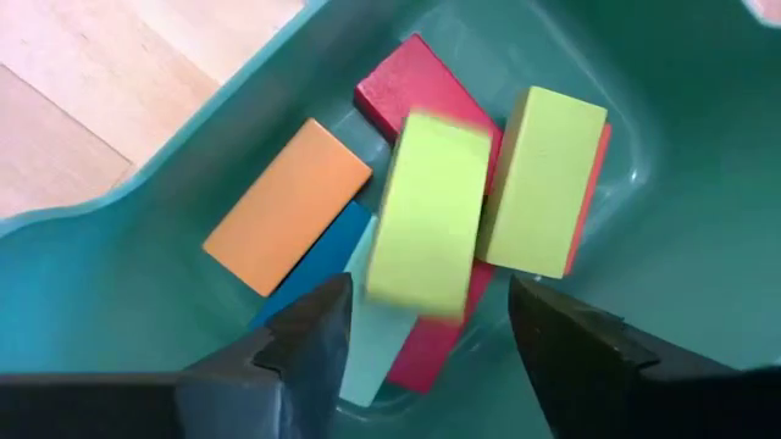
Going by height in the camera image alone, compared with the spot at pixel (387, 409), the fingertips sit higher.
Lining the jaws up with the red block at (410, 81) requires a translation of 0.5 cm left and 5.3 cm up.
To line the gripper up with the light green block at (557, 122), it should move 4.5 cm right and 4.0 cm up.
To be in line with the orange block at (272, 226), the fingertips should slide 5.4 cm left.
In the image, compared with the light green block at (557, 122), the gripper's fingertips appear lower.
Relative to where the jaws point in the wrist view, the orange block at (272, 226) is 0.5 cm up.
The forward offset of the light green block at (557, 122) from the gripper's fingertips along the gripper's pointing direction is 4.3 cm.
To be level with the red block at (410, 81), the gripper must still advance 5.5 cm.
